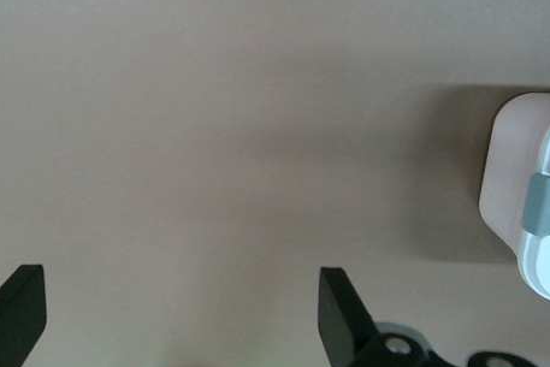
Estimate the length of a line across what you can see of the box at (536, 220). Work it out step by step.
Actual size ≈ 22.6 cm
Opposite edges: (536, 93), (536, 290)
Size in the image = 290 - 93 = 197 px
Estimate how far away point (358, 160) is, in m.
0.637
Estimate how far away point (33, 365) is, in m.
0.718
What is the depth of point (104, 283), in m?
0.684
